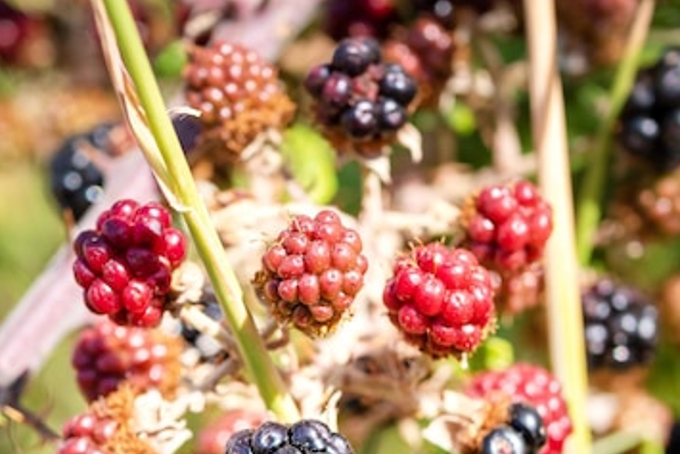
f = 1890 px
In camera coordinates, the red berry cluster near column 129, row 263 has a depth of 21 cm.
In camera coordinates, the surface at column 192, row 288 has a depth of 22 cm.
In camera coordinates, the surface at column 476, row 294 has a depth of 22 cm.
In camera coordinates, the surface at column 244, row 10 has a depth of 26 cm.
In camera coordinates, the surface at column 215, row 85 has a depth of 24 cm.
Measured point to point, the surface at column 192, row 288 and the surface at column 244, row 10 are 5 cm apart.
